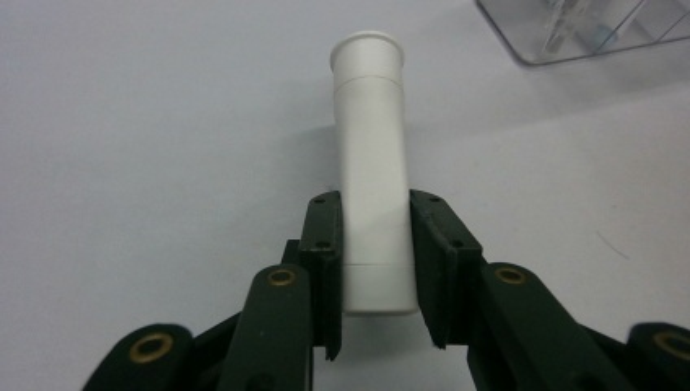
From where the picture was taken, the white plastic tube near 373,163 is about 3.4 inches away.
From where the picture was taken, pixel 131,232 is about 4.8 inches away.
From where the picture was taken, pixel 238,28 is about 6.8 inches away.
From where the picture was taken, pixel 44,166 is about 5.2 inches away.
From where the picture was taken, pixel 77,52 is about 6.2 inches away.
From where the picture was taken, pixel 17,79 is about 5.8 inches away.
